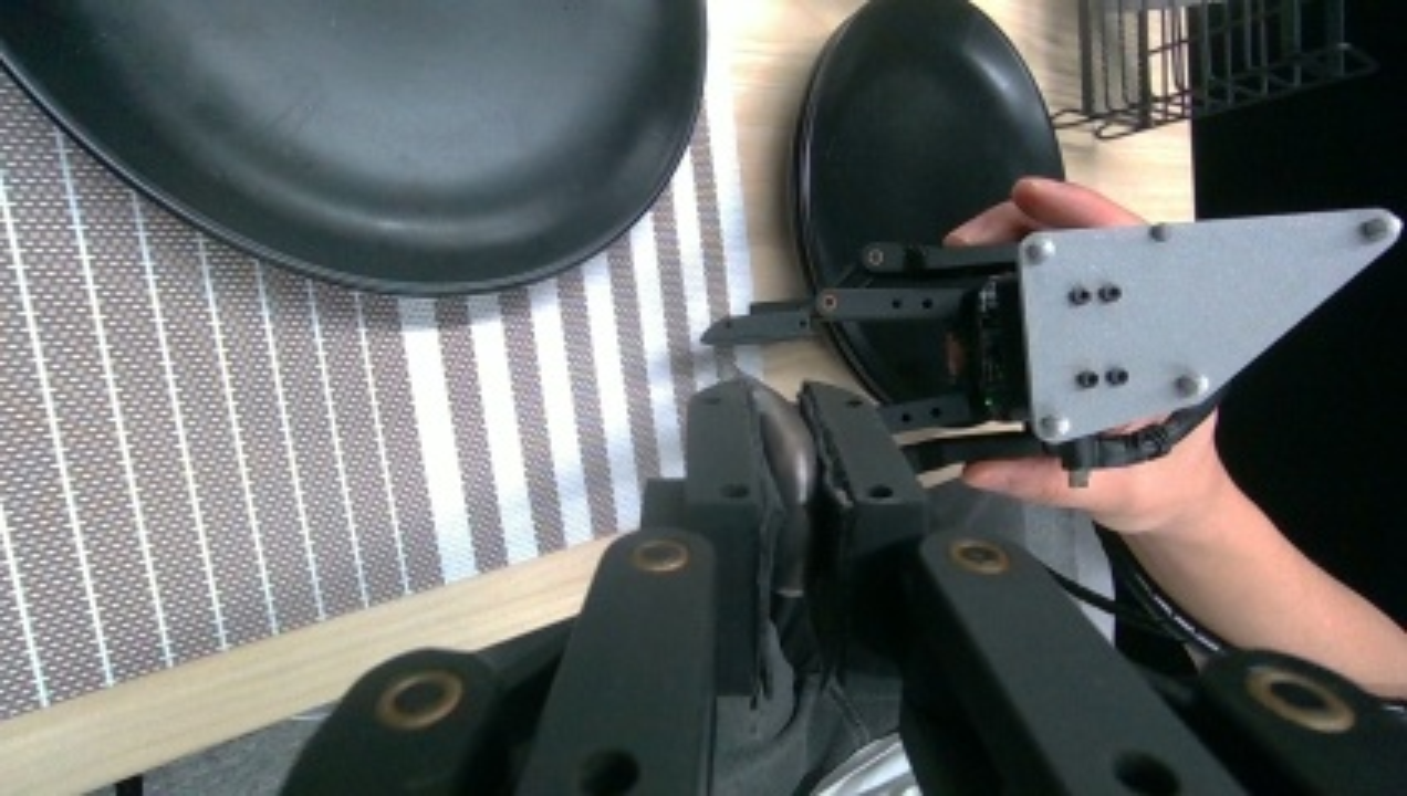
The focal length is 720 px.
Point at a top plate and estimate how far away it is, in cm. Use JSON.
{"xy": [426, 144], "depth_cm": 22.9}
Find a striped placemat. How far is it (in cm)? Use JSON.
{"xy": [300, 449], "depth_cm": 21.7}
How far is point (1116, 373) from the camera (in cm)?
19.9
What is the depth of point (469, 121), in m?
0.237
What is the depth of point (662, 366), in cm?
29.4
